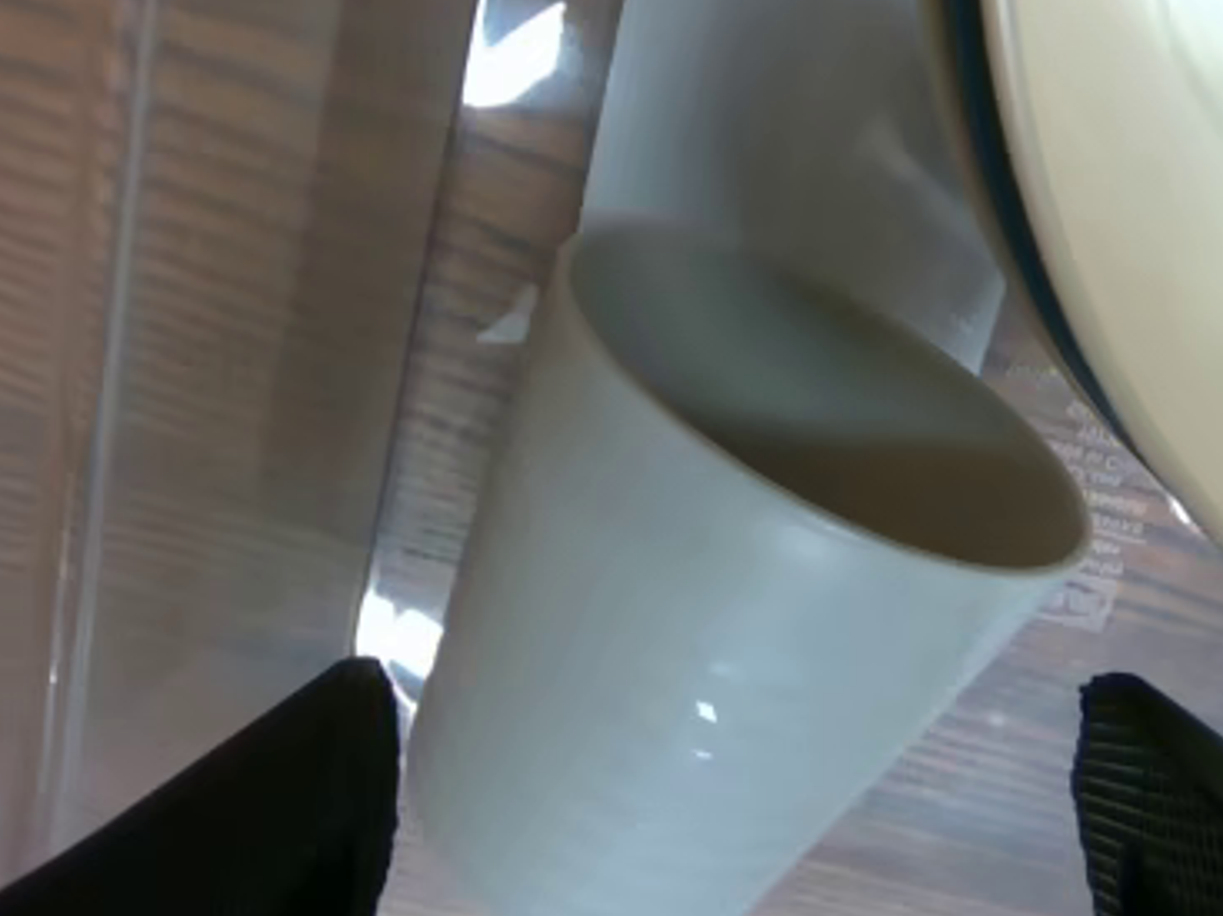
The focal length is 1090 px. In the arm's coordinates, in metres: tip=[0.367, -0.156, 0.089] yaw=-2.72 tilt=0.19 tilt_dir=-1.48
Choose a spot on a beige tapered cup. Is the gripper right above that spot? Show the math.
Beige tapered cup: pixel (778, 537)
Where the gripper would land: (725, 587)
Gap right in the picture ≈ 0.006 m
Gap up in the picture ≈ 0.007 m
Picture right, in the arm's axes = (cos(yaw), sin(yaw)) = (cos(-2.72), sin(-2.72)) = (-0.912, -0.409)
Picture up, in the arm's axes = (-sin(yaw), cos(yaw)) = (0.409, -0.912)
Move = gap right · picture right + gap up · picture up = 0.006 · (-0.912, -0.409) + 0.007 · (0.409, -0.912) = (-0.003, -0.009) m
Goal = tip + move = (0.367, -0.156) + (-0.003, -0.009) = (0.364, -0.165) m
Distance to move = √((-0.003)² + (-0.009)²) = 0.009 m
Lined up (within 0.02 m)? 0.009 < 0.02, so yes
